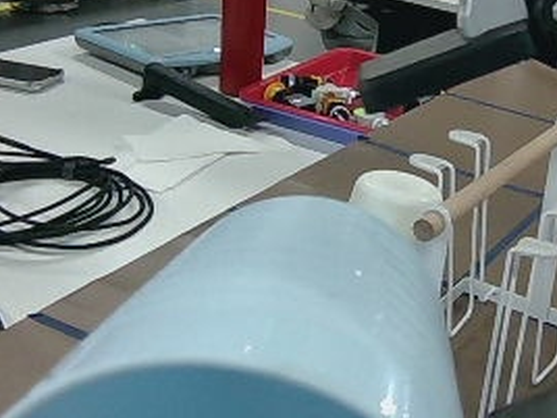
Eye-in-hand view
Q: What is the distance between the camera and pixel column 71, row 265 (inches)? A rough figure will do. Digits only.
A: 38
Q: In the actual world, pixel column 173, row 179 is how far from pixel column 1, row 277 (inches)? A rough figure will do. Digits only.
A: 11
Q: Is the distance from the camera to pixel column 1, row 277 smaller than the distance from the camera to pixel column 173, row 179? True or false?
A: True
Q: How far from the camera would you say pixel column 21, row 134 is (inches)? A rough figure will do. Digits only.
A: 50
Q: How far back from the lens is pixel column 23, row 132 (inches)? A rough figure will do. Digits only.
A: 50
